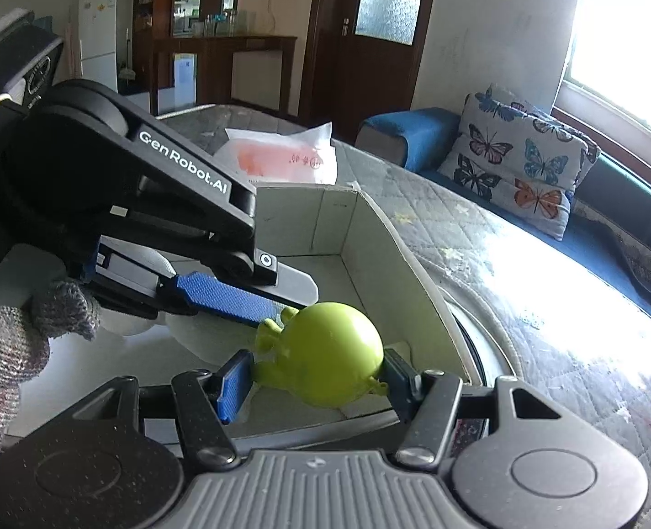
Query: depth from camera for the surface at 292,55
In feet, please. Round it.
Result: 7 ft
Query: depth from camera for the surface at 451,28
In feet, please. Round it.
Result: 5 ft
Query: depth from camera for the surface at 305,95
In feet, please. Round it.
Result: 7 ft
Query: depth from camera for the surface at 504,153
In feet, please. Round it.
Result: 4 ft
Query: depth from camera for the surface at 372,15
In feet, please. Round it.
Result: 6 ft
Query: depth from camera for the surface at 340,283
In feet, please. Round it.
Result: 1 ft
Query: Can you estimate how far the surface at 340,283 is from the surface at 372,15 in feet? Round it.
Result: 8 ft
